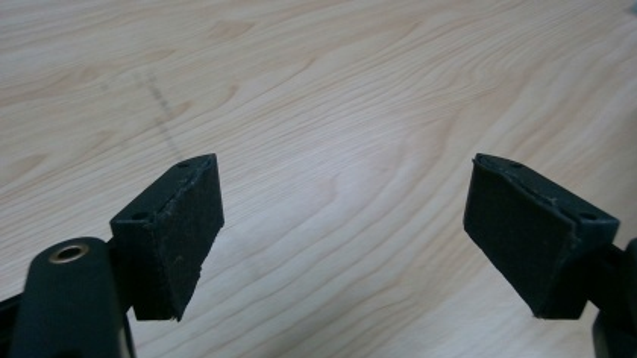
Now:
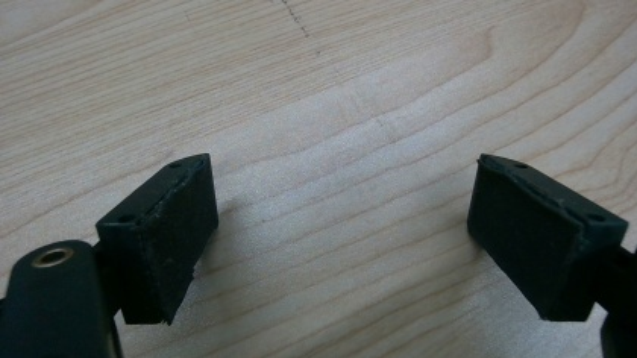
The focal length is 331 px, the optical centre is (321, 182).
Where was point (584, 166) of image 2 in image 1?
[396, 280]
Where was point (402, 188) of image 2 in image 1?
[263, 313]
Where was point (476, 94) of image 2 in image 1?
[324, 228]
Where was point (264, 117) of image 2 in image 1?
hidden
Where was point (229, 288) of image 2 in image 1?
out of view
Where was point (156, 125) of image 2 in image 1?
hidden
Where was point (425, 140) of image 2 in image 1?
[283, 270]
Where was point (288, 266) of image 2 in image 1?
out of view
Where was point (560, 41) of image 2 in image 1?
[387, 178]
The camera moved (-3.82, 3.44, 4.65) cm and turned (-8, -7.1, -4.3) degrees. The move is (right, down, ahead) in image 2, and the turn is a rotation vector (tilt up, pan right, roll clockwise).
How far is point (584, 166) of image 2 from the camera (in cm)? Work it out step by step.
In image 1: (396, 280)
Lens distortion: small
Without the rotation = (396, 280) rotated by (8, 7.1, 4.3) degrees = (431, 241)
Shift in x = 431 - 584 = -153 px
Pixels from centre = 431 - 321 = 110 px
Depth = (focal length * move right - pixels from centre * move ahead) / shift = (331 * (-3.82) - 110 * 4.65) / (-153) = (-1264.42 - 511.5) / (-153) = -1775.92 / (-153) = 11.6 cm
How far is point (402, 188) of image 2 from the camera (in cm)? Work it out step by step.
In image 1: (263, 313)
Lens distortion: small
Without the rotation = (263, 313) rotated by (8, 7.1, 4.3) degrees = (299, 258)
Shift in x = 299 - 402 = -103 px
Pixels from centre = 299 - 321 = -22 px
Depth = (focal length * move right - pixels from centre * move ahead) / shift = (331 * (-3.82) - (-22) * 4.65) / (-103) = (-1264.42 - (-102.3)) / (-103) = -1162.12 / (-103) = 11.3 cm
